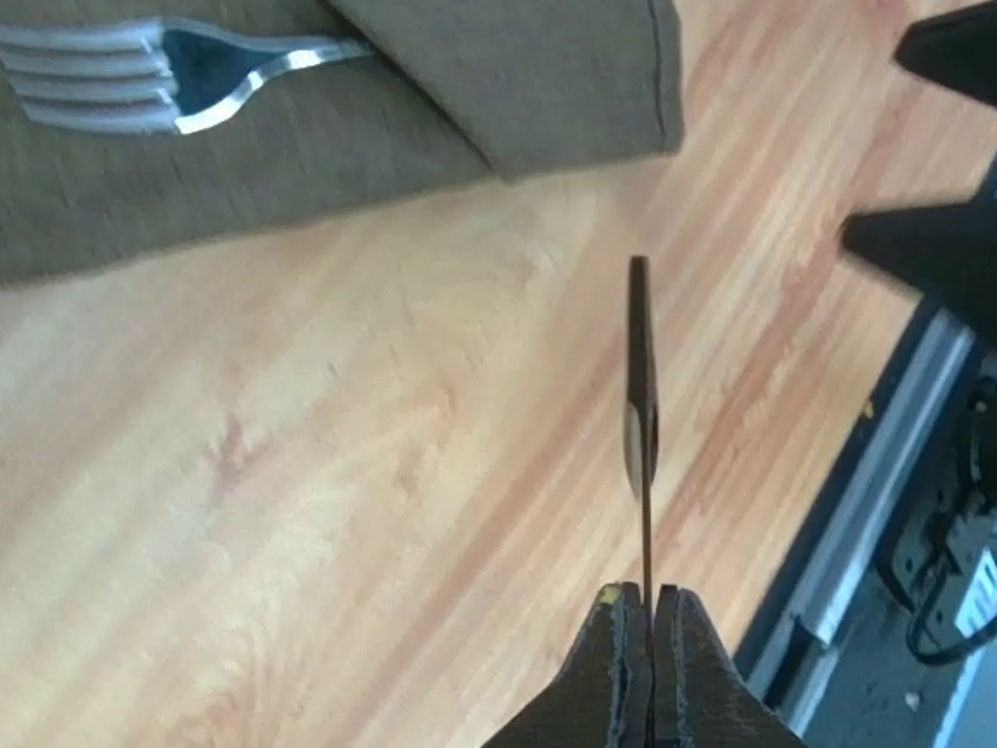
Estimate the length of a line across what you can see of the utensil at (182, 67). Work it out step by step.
Real span ≈ 2.6 cm
Endpoints: (182, 19), (182, 134)
Span in pixels = 134 - 19 = 115 px
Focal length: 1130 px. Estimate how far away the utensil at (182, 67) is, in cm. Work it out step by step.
Distance = focal length * real span / span in pixels = 1130 * 2.6 / 115 = 25.5 cm
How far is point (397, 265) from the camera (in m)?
0.31
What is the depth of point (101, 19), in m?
0.24
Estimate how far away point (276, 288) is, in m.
0.29
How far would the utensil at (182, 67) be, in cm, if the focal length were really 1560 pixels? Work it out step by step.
Distance = focal length * real span / span in pixels = 1560 * 2.6 / 115 = 35.3 cm
